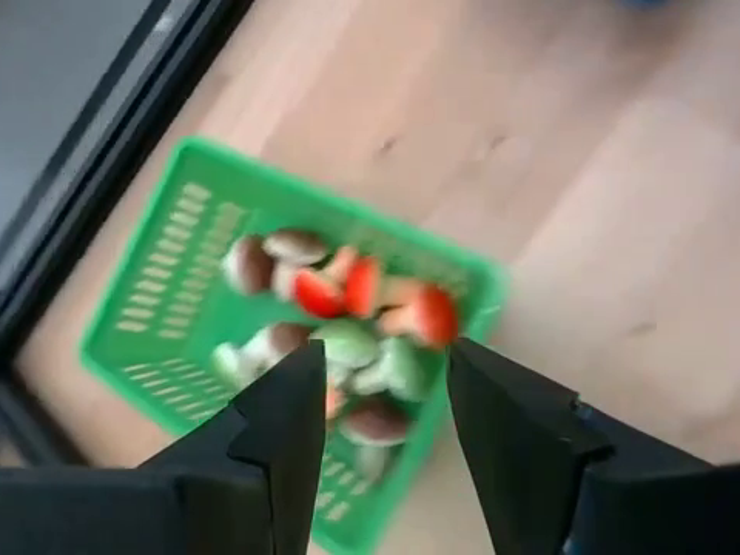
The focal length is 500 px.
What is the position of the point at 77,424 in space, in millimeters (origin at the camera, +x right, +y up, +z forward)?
(-168, -85, 274)

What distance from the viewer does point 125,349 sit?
225 millimetres

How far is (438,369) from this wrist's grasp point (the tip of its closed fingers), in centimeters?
10.9

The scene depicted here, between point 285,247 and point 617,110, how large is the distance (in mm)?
155

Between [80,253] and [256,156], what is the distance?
12.5 cm

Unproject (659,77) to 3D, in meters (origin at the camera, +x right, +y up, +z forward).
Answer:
(0.122, 0.084, 0.218)

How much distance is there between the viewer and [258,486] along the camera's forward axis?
0.177 feet

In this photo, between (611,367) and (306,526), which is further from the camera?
(611,367)

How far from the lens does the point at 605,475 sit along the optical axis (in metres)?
0.056

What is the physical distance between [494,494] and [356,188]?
7.33 inches

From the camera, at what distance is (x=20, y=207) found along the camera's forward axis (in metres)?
1.461

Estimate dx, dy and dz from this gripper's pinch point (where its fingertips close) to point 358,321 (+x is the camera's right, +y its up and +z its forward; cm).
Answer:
(-0.8, 0.1, 10.9)

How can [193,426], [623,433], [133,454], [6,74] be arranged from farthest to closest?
1. [6,74]
2. [133,454]
3. [193,426]
4. [623,433]

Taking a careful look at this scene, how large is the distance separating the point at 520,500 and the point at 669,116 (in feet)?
0.658

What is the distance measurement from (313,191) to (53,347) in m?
0.210

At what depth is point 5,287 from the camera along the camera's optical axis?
0.284 m

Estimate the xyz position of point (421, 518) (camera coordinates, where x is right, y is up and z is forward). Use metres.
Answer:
(0.022, -0.104, 0.215)

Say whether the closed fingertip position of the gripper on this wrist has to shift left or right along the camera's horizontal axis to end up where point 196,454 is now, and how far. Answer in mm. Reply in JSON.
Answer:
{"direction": "left", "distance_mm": 24}

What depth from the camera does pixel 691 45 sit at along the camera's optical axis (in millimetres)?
217

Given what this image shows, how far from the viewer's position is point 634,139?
21.7cm

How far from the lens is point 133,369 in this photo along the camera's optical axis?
0.220 meters

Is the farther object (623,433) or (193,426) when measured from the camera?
(193,426)

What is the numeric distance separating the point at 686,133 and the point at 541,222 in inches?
2.60

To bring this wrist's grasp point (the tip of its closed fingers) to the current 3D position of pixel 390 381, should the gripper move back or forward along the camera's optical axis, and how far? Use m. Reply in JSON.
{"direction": "forward", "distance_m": 0.093}

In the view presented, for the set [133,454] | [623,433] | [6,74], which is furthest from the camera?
[6,74]

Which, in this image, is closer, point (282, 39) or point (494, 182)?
point (494, 182)

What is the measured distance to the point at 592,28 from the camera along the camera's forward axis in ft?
0.752
